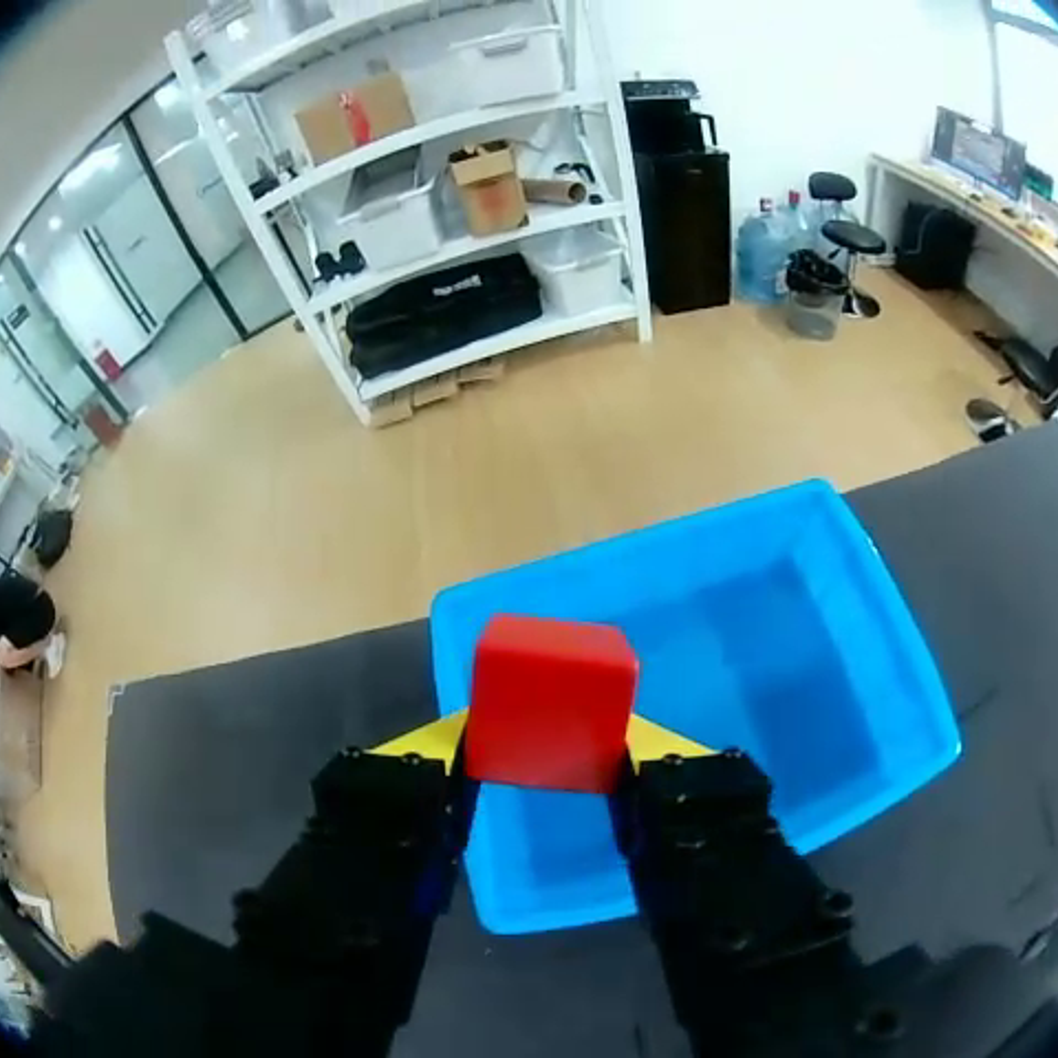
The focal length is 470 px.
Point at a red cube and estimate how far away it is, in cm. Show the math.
Position in the image: (552, 682)
Edge pixels: (472, 694), (630, 713)
Span in the image = √((630 - 472)² + (713 - 694)²) = 159 px
Actual span ≈ 3.2 cm
Distance = focal length · actual span / span in the image = 470 · 3.2 / 159 = 9.5 cm
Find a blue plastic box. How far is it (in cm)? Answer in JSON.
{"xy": [768, 622], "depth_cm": 25.2}
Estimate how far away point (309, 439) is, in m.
1.705
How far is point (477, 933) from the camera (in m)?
0.187
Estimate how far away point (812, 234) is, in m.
1.387
